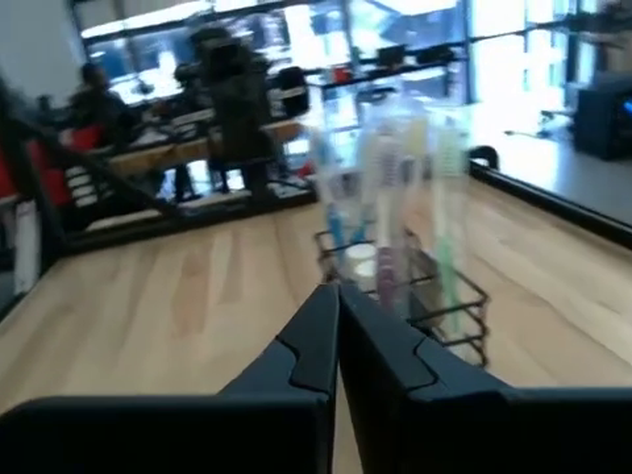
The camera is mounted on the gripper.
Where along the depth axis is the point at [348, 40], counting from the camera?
Maybe 3993 mm.
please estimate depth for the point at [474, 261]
Depth: 485 mm.
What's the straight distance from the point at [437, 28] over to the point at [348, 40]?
Estimated: 865 mm.
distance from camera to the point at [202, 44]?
Roughly 552 mm.
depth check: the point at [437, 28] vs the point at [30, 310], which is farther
Probably the point at [437, 28].
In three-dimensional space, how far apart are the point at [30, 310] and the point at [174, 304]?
About 214 mm apart.
